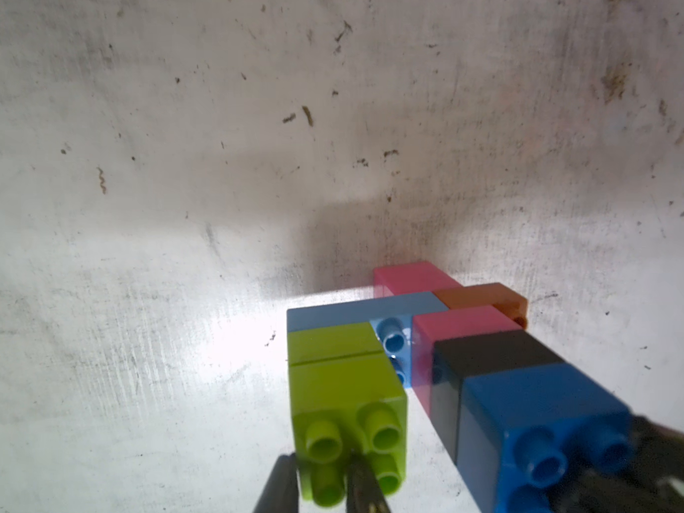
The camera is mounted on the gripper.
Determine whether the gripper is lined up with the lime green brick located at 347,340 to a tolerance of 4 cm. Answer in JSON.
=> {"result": true}
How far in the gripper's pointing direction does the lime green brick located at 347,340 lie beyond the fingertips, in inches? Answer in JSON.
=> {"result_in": 1.2}
